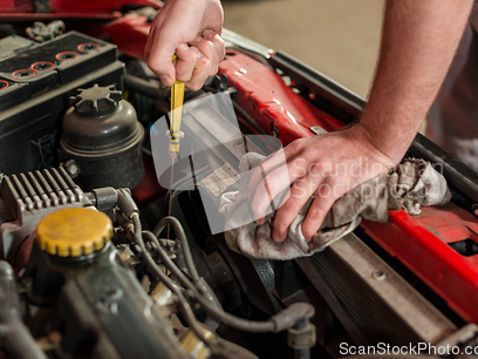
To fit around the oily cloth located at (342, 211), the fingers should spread 132 mm.
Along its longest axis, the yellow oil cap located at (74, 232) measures 72 mm.
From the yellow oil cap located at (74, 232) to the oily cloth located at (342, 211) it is 295 mm.
